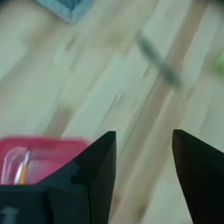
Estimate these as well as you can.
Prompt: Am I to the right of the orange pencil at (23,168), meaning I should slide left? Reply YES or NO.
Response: YES

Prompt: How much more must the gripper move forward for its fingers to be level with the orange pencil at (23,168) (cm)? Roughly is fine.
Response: 18 cm in the pointing direction.

